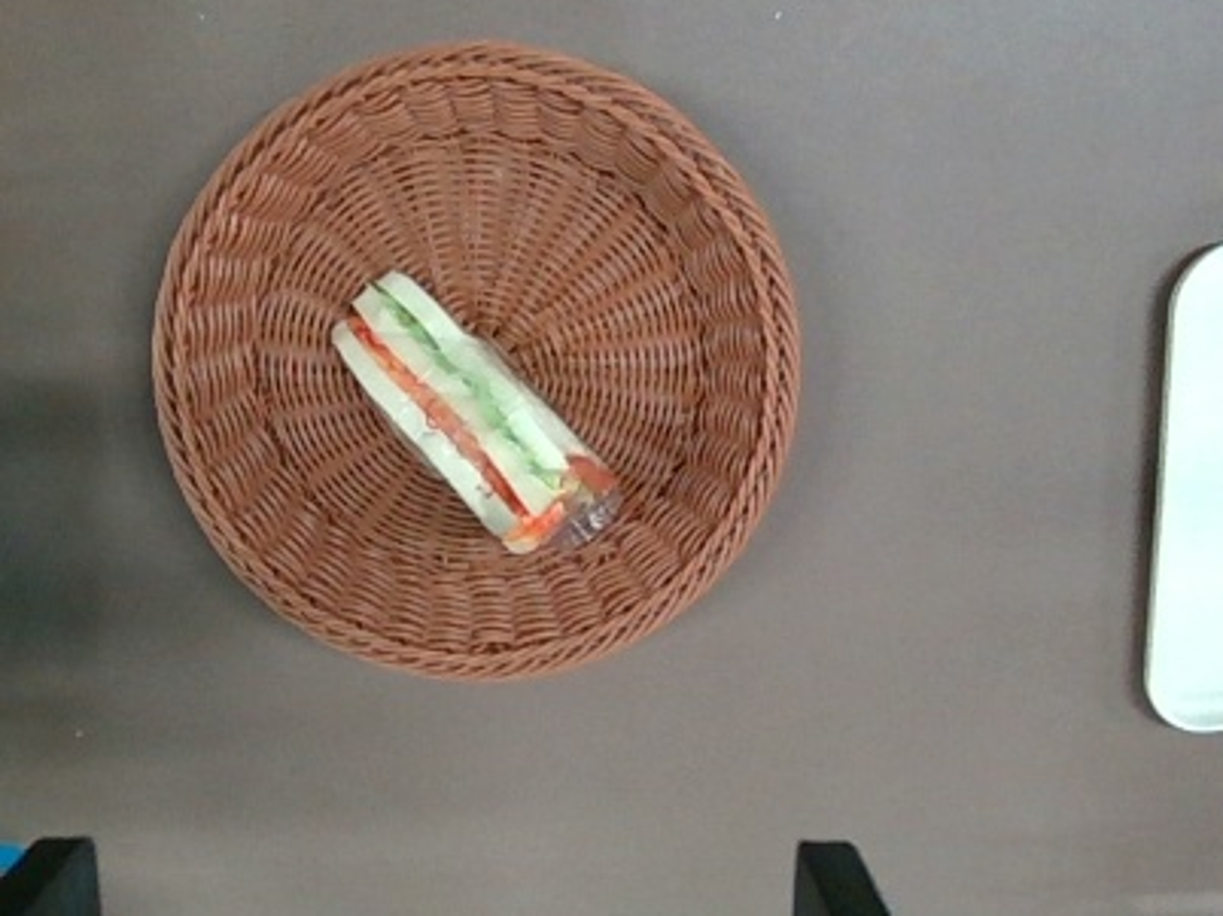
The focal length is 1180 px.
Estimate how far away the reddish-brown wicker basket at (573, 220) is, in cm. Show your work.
Physical size: about 29.1 cm
Opposite edges: (156, 360), (798, 360)
Apparent size = 798 - 156 = 642 px
Depth = focal length * physical size / apparent size = 1180 * 29.1 / 642 = 53.5 cm
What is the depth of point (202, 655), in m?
0.632
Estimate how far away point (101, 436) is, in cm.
59.9
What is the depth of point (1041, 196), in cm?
57.2
